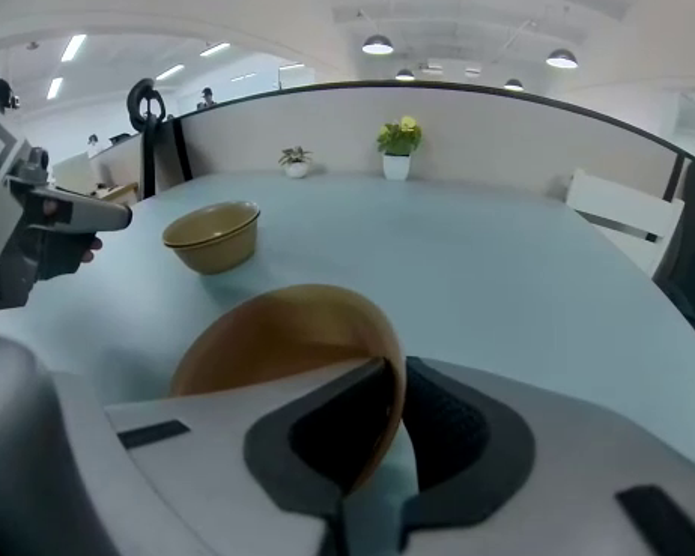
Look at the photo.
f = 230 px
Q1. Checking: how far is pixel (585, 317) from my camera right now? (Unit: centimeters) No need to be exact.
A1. 15 centimeters.

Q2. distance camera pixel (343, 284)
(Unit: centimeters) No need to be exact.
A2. 23 centimeters.

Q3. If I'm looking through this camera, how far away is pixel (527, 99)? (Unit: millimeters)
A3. 331 millimeters.

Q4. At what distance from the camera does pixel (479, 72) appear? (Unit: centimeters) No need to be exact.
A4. 334 centimeters.

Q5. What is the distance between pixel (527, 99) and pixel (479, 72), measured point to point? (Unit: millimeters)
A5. 5772 millimeters.

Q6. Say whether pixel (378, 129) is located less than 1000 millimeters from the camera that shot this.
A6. Yes.

